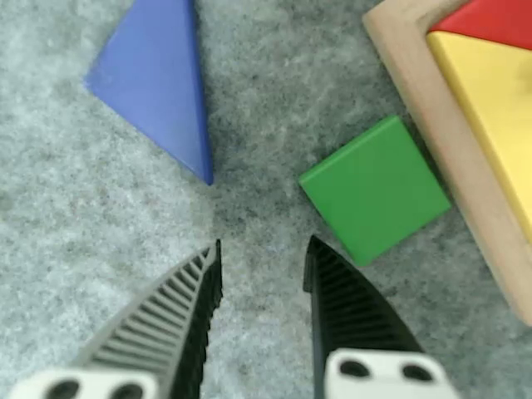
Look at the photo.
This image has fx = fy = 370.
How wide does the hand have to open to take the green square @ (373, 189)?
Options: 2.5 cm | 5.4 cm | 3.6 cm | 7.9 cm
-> 3.6 cm
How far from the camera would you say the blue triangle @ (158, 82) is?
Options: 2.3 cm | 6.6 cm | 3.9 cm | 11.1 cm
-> 11.1 cm
